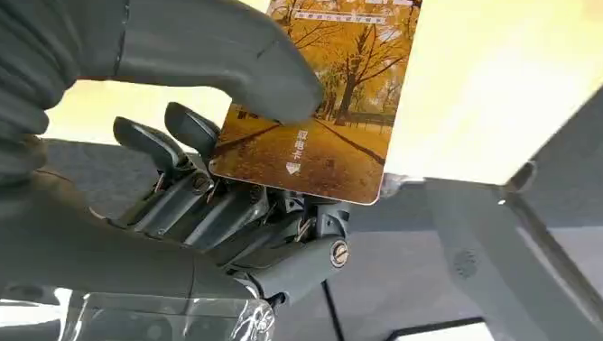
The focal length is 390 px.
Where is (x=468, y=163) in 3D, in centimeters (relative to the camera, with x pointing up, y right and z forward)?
(0.8, 18.6, 42.7)

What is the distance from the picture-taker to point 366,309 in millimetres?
2813

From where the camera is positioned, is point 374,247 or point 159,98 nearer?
point 159,98

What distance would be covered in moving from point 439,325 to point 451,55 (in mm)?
3544

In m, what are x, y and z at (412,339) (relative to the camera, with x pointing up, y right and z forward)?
(-1.394, 0.913, 3.187)

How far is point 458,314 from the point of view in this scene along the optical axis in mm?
3358

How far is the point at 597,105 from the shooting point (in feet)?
5.607

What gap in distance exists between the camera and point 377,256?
2.279m

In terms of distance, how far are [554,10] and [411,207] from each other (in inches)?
68.13

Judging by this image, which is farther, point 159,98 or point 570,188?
point 570,188

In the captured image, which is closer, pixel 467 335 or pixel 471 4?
pixel 471 4

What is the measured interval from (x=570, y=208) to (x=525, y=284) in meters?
1.672

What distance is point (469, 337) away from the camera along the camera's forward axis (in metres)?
3.305

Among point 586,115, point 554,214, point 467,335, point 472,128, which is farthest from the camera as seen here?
point 467,335

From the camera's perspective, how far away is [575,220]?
101.05 inches

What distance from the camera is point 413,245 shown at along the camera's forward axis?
228.7 cm

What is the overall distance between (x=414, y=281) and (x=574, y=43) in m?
2.561

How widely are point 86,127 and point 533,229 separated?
185.9 centimetres

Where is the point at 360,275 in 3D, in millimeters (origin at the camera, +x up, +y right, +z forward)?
(-647, 367, 2399)

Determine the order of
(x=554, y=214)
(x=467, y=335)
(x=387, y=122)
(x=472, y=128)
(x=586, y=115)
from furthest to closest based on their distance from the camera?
(x=467, y=335)
(x=554, y=214)
(x=586, y=115)
(x=472, y=128)
(x=387, y=122)

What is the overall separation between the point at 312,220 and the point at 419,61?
22.3cm

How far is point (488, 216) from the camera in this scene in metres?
1.318

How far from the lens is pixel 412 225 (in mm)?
2104
